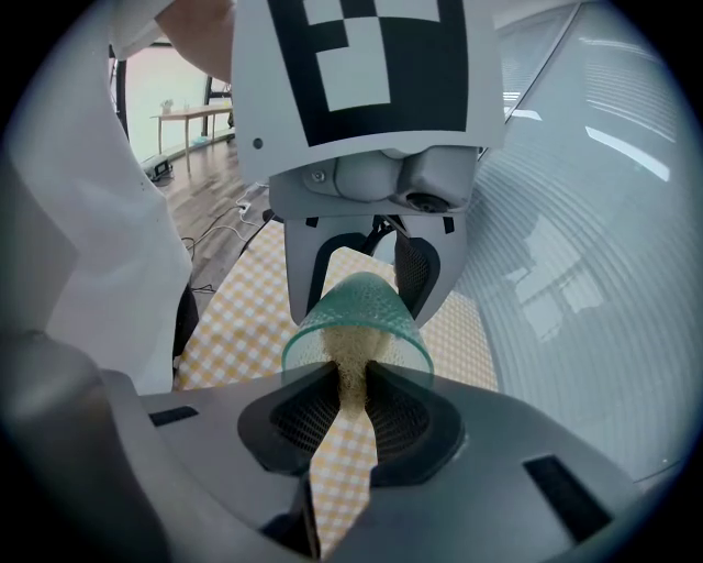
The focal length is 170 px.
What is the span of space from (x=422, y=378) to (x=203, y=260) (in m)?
1.339

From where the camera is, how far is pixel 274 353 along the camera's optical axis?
19.1 cm

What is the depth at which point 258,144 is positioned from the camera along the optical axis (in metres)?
0.048

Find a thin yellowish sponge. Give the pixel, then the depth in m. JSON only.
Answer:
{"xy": [349, 353], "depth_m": 0.084}

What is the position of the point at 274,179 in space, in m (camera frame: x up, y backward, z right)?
(0.062, -0.088, -0.048)

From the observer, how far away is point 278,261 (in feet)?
0.907

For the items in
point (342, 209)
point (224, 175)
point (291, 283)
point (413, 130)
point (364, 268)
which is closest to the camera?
point (413, 130)

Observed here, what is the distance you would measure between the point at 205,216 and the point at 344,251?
150.2 centimetres

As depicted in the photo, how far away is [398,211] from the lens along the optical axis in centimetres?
9.8

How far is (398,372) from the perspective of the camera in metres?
0.068

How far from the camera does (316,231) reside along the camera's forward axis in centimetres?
10.6

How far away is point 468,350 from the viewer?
0.321 meters

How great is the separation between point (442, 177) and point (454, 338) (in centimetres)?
36.5

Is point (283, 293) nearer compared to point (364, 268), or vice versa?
point (283, 293)

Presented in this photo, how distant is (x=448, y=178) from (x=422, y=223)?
0.140ft

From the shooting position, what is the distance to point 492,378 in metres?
0.298

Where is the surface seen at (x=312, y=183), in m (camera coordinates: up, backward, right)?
(0.056, -0.086, -0.023)

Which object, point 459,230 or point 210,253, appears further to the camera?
point 210,253
